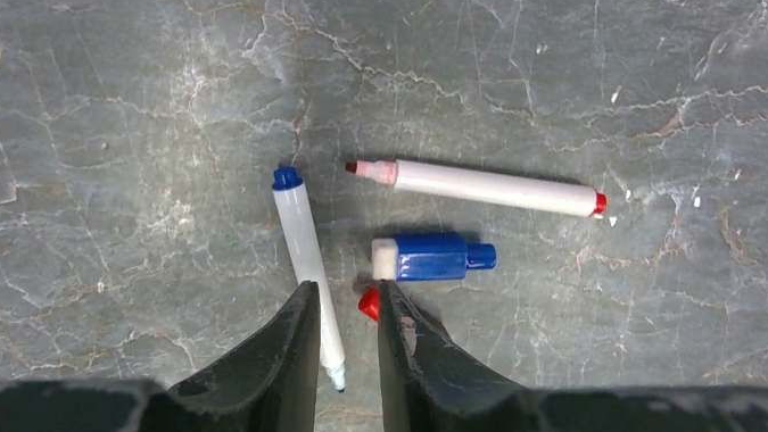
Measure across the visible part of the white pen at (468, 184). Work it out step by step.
True size ≈ 8.6 cm
Edges: (346, 167), (606, 204)
Apparent size = √((606 − 346)² + (204 − 167)²) = 263 px
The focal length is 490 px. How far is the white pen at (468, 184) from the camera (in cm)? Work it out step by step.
Distance from the camera = focal length × true size / apparent size = 490 × 8.6 / 263 = 16.0 cm
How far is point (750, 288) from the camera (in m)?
0.189
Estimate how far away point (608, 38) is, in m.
0.148
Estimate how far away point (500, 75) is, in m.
0.149
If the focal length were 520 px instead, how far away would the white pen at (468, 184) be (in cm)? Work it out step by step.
Distance from the camera = focal length × true size / apparent size = 520 × 8.6 / 263 = 17.0 cm
